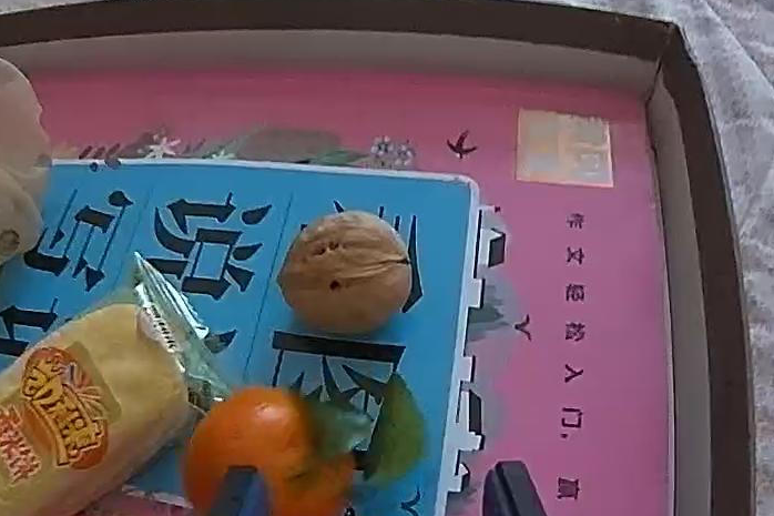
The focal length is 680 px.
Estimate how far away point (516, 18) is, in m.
0.222
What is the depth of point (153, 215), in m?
0.215
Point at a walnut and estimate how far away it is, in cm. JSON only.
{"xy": [347, 271], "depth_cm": 17.3}
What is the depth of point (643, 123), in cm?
21.9
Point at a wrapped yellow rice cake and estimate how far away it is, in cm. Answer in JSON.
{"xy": [68, 426], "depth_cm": 15.3}
